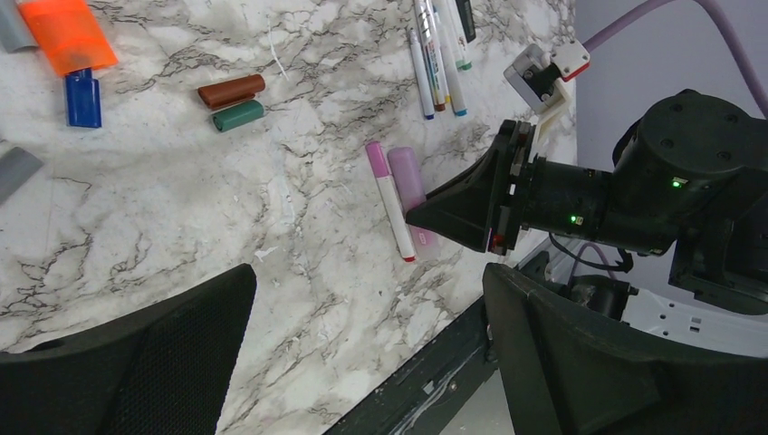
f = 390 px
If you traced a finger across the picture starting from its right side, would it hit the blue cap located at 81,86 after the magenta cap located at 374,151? Yes.
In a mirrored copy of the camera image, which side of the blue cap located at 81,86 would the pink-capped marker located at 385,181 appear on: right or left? Left.
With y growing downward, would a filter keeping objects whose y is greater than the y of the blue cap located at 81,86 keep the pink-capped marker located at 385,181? Yes.
